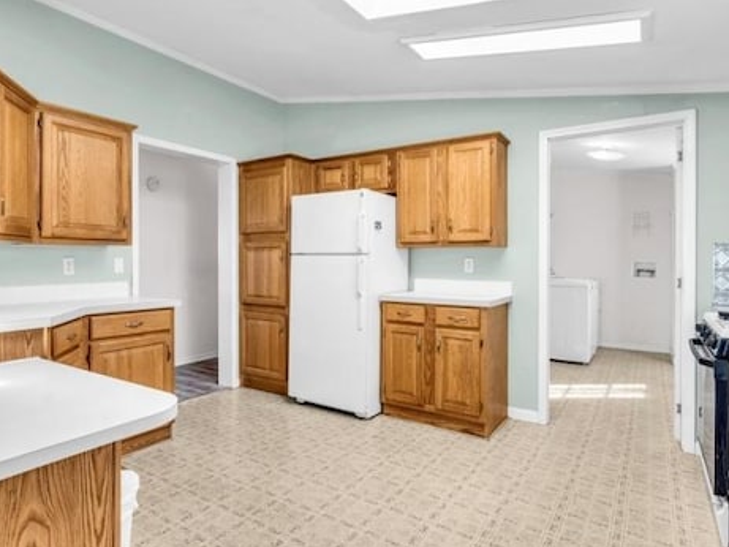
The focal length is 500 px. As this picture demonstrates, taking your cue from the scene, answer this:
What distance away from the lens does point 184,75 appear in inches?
153

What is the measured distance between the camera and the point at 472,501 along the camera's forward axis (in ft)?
8.59

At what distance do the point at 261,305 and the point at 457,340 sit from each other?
1783 millimetres

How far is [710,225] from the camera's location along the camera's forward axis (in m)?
3.42

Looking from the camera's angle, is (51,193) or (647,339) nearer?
(51,193)

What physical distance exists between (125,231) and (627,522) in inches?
126

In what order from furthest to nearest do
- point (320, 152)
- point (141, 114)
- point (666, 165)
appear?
point (666, 165) → point (320, 152) → point (141, 114)

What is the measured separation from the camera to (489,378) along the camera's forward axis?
3.57 metres

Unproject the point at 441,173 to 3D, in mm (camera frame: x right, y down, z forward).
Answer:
(577, -771, 3887)

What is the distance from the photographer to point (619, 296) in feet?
23.1

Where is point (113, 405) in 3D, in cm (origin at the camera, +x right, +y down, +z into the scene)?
(-64, 33, 122)

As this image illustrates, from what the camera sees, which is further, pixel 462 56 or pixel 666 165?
pixel 666 165

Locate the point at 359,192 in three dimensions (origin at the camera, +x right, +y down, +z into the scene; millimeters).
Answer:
(-47, -616, 3774)

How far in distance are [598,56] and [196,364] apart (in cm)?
465

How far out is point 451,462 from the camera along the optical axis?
311cm

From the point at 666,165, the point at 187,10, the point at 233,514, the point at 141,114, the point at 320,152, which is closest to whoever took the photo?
the point at 233,514

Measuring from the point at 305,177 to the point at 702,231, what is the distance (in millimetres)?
2946

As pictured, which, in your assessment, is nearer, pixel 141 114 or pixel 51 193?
pixel 51 193

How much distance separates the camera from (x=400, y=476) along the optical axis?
288 cm

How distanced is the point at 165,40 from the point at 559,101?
291cm

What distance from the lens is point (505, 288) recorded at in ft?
13.1

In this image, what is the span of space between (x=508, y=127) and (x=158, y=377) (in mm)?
3117

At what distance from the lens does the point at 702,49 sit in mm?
2931
